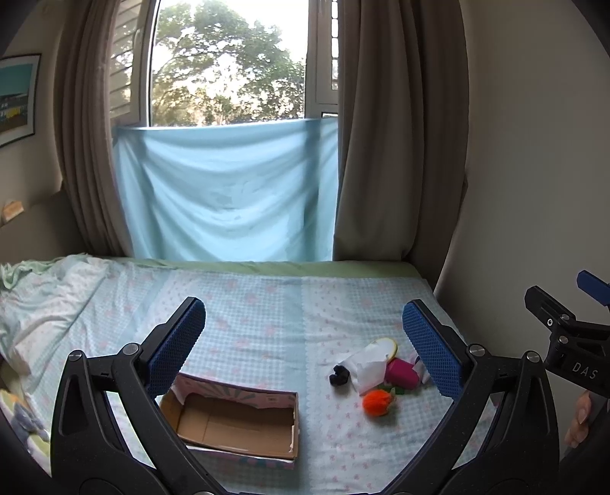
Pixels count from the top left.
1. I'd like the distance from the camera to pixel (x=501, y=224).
It's roughly 25.4 in from the lens.
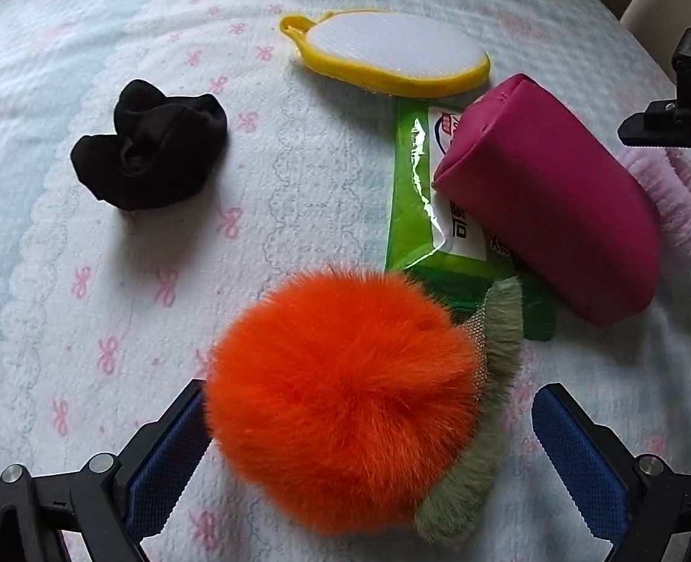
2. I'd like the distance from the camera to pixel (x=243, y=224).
It's roughly 6.1 in from the lens.
